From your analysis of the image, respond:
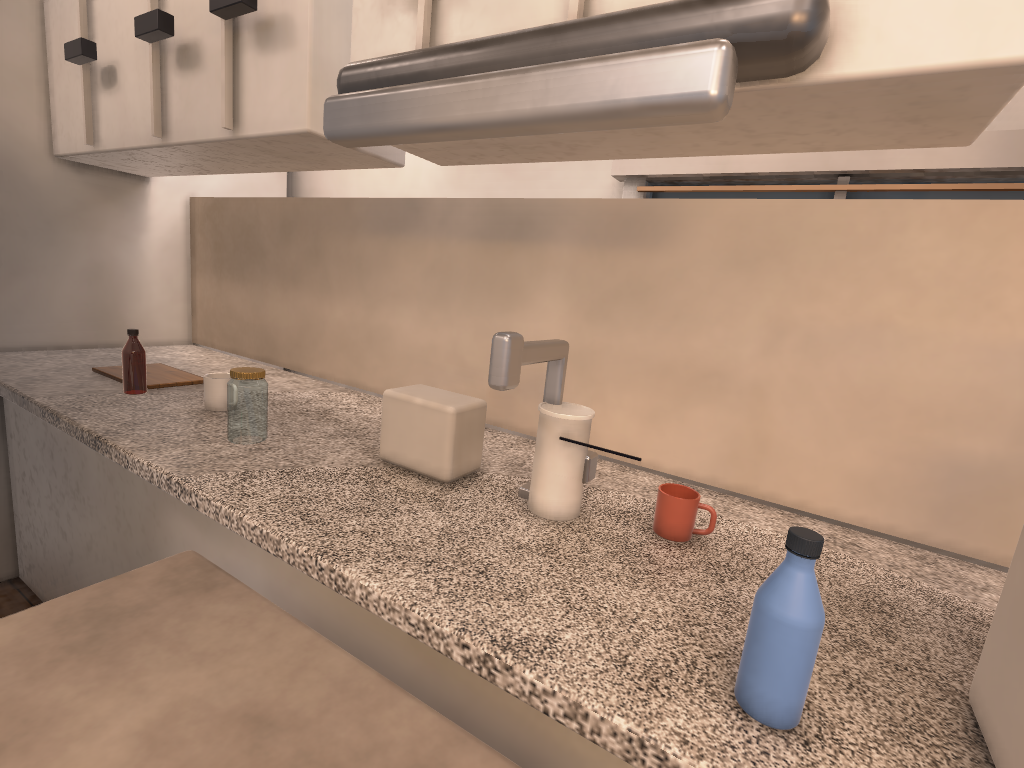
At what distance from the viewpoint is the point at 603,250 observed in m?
1.334

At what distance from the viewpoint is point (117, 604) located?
652mm

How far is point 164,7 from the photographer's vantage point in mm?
1421

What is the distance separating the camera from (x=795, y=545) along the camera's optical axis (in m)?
0.535

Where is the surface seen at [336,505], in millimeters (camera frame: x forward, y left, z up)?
(962, 339, -235)

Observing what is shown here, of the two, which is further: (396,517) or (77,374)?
(77,374)

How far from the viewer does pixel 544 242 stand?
4.663 feet

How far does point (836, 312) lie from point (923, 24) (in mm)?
595

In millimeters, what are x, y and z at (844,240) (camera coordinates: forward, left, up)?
(1058, -706, 305)

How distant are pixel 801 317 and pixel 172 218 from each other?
2.591 m

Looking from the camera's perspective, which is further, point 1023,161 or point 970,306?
point 1023,161

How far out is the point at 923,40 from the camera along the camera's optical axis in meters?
0.597

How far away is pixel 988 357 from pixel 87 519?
7.990 feet

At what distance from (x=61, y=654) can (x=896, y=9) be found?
4.069ft

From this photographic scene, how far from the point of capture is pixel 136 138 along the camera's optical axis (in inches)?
62.28

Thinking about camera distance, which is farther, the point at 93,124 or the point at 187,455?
the point at 93,124

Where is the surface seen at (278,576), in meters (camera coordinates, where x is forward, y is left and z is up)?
(1.079, 0.506, -0.417)

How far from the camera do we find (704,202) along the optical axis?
119.2 centimetres

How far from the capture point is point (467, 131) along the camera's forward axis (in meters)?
0.763

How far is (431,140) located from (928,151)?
4.562 ft

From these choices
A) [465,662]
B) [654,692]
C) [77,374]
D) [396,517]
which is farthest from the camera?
[77,374]

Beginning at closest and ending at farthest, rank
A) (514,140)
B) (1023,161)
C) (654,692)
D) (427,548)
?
1. (654,692)
2. (427,548)
3. (514,140)
4. (1023,161)

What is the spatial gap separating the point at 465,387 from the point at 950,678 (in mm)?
1268
